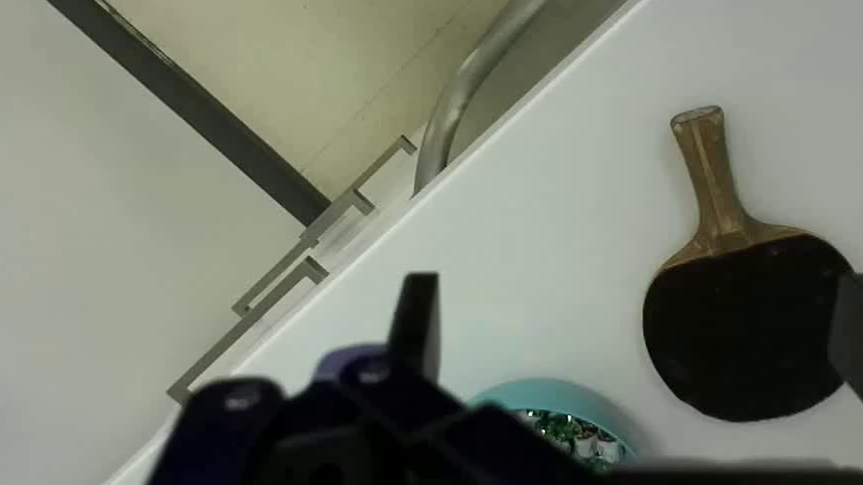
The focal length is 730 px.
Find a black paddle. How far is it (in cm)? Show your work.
Position in the image: (742, 337)
Edge pixels: (669, 259), (843, 273)
Size in the image = √((843 - 669)² + (273 - 259)²) = 175 px
True size ≈ 11.5 cm
Depth = focal length · true size / size in the image = 730 · 11.5 / 175 = 48.0 cm
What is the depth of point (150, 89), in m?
1.343
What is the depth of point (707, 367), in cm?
53.0
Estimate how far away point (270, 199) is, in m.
1.412
